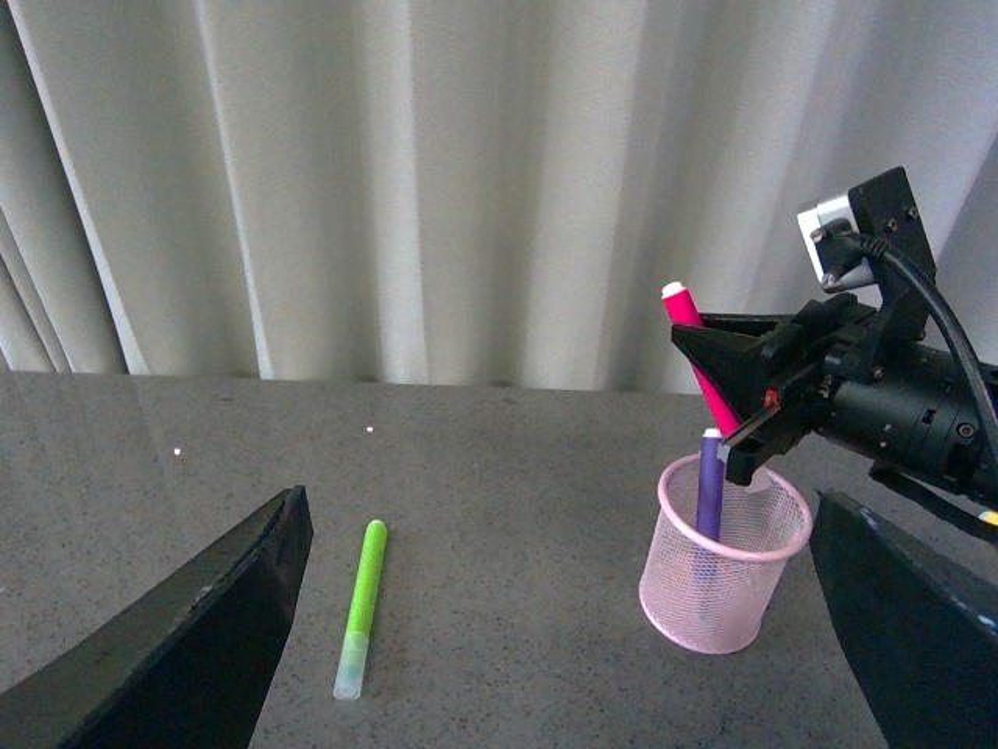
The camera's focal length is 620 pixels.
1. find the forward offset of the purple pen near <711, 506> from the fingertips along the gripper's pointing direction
0.221 m
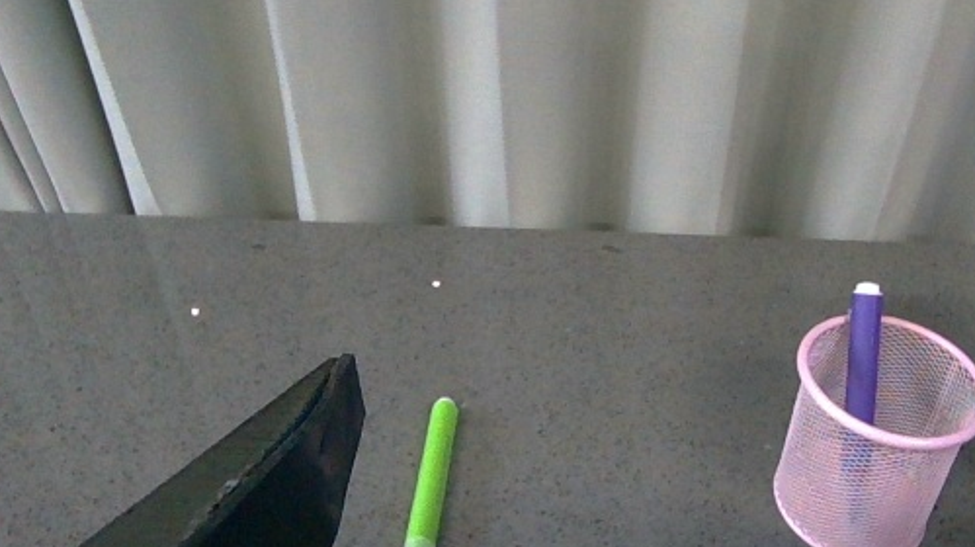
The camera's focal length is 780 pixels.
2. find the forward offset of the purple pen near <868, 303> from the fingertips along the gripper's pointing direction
0.241 m
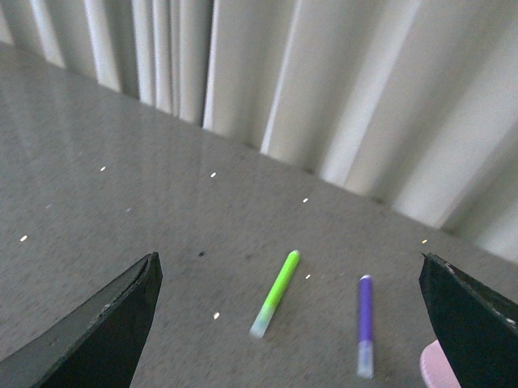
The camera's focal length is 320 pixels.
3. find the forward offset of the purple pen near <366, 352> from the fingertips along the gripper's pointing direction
0.147 m
